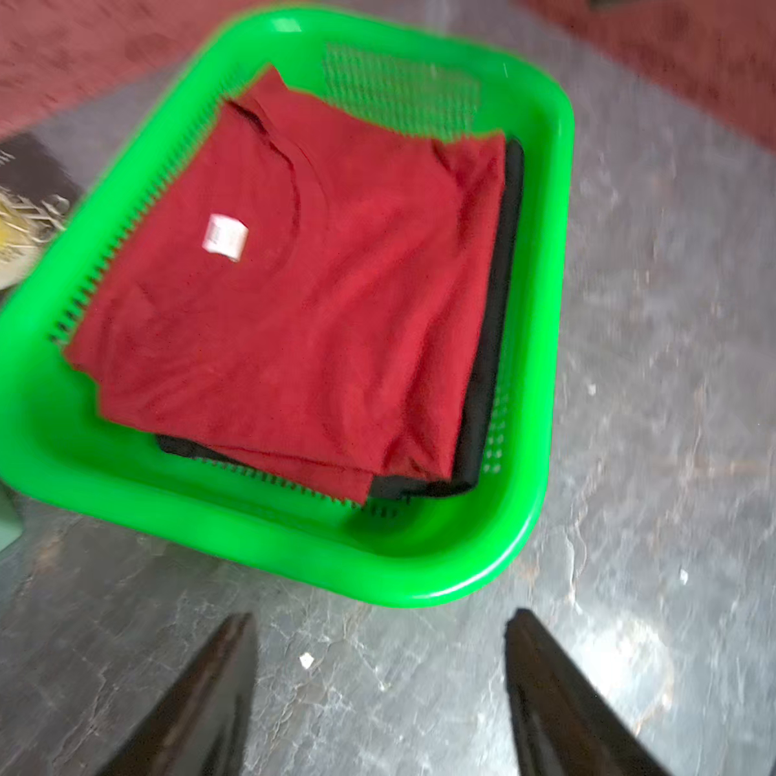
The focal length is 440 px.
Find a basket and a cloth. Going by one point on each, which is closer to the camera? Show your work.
Basket: pixel (183, 499), depth ≈ 18.3 cm
Cloth: pixel (295, 354), depth ≈ 26.6 cm
Comparison: 18.3 < 26.6
Closer: basket
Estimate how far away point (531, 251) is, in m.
0.268
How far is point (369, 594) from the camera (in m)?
0.172
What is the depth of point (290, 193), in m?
0.319
